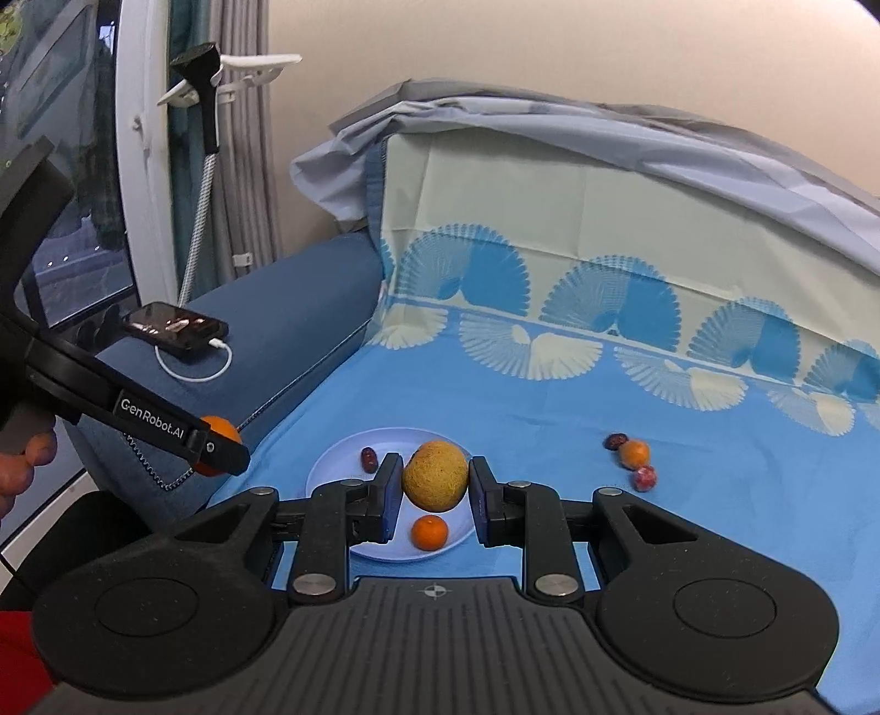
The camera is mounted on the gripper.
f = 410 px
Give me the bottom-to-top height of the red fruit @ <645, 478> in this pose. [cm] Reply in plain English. It's 2.5 cm tall.
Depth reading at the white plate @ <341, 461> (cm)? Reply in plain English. Estimated at 47.4 cm.
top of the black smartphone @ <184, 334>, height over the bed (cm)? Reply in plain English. It reaches 19.8 cm.
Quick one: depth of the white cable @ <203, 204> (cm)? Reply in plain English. About 73.7 cm.
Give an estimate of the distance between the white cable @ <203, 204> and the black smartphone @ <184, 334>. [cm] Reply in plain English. Roughly 49.8 cm in a straight line.
